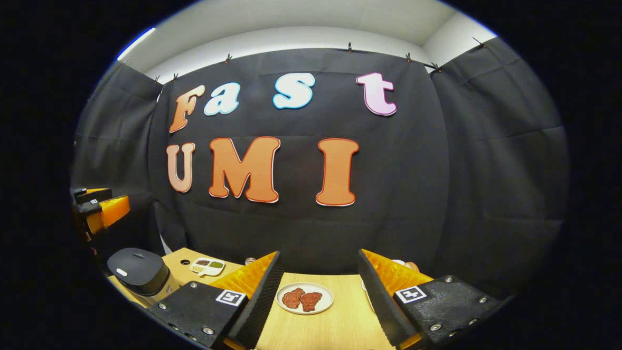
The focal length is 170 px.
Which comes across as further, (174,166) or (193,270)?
(174,166)

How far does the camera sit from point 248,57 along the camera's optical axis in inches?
27.44

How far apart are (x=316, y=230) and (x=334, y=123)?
1.702ft

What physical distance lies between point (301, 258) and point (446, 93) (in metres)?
1.237

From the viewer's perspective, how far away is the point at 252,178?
70.1cm

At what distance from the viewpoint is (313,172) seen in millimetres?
686

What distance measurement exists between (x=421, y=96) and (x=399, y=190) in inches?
22.93

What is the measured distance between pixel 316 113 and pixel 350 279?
0.833 metres

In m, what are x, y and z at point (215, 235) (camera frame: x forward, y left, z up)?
(0.731, 0.501, -0.356)

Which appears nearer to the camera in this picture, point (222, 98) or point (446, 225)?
point (446, 225)

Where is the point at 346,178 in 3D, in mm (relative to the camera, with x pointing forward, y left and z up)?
(676, -145, -14)

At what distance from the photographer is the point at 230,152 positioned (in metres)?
0.705

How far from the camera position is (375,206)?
66.7cm

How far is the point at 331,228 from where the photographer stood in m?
0.680

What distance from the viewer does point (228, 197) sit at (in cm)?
71.1

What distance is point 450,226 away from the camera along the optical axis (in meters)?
0.560

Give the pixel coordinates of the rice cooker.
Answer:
[139,272]
